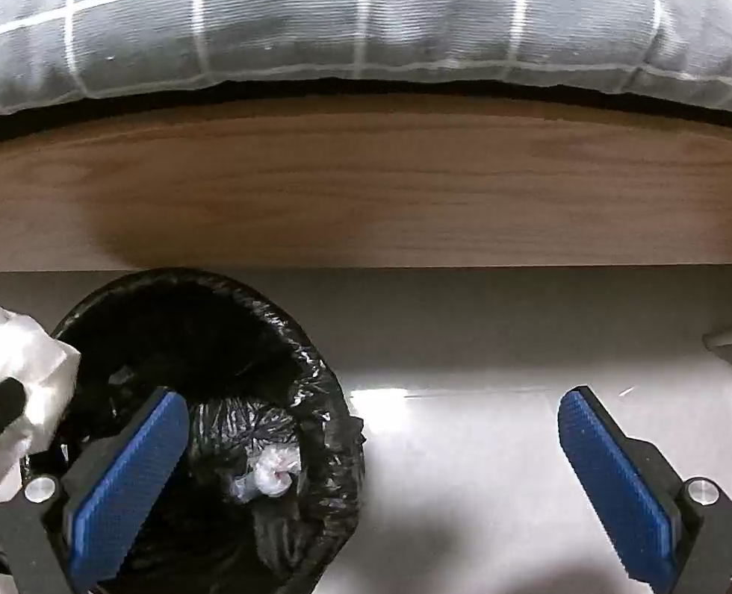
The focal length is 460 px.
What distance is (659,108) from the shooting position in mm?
166

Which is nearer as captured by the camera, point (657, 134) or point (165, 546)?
point (657, 134)

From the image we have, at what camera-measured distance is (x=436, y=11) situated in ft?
0.38

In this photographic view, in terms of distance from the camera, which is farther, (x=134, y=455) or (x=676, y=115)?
(x=676, y=115)

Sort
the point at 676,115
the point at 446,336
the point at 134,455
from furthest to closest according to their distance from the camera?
the point at 446,336, the point at 676,115, the point at 134,455

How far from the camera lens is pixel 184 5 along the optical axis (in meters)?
0.11

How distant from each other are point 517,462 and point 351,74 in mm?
513

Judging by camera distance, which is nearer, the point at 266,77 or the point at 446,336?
the point at 266,77

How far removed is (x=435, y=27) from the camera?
0.394ft

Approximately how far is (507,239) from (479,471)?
347 mm

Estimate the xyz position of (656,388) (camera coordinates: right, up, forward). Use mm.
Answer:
(400, -133, 539)

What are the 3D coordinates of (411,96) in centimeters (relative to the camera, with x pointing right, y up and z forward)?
(1.8, 8.1, 17.3)

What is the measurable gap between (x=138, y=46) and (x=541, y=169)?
0.19 metres

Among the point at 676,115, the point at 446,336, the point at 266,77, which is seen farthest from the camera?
the point at 446,336

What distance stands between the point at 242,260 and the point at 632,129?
263 mm

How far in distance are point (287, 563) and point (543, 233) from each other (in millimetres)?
294

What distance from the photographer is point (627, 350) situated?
558 millimetres

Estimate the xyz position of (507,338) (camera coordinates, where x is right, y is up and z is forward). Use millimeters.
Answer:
(181, -54, 570)

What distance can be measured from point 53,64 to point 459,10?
0.14 m

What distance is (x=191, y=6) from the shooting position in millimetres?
109

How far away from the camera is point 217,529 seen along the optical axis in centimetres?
42.6

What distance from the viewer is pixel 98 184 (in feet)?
0.72

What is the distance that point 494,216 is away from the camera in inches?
10.21
